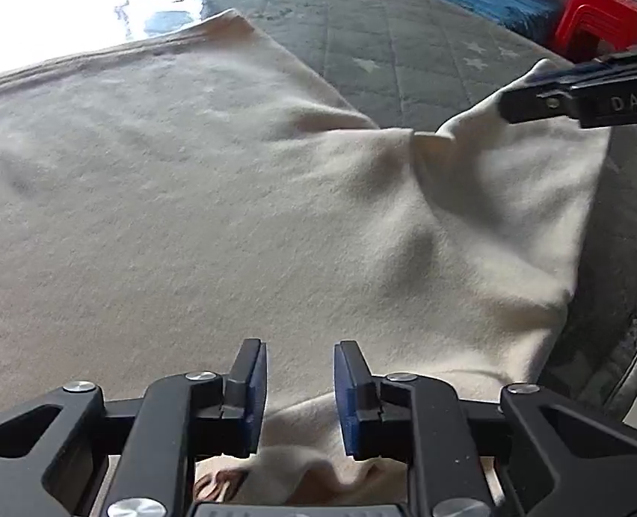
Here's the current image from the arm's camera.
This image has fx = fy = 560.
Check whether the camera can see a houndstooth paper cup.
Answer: no
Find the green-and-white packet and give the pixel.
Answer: not visible
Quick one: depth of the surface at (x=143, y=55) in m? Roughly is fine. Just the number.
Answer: 0.34
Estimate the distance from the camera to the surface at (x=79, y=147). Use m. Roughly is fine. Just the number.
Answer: 0.26
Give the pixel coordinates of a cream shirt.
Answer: (x=177, y=202)
